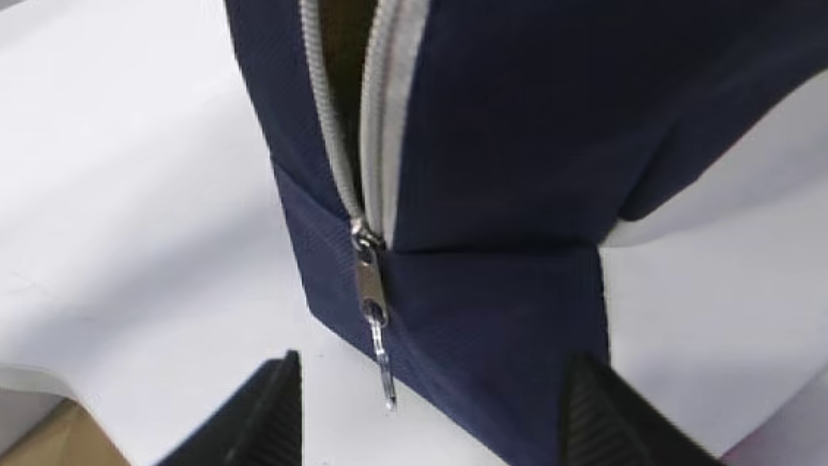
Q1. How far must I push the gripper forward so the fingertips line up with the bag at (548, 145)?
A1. Roughly 1.9 cm ahead of the tips.

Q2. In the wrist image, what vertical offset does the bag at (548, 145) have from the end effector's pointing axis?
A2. Offset is 3.8 cm up.

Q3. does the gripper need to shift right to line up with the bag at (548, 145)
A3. yes

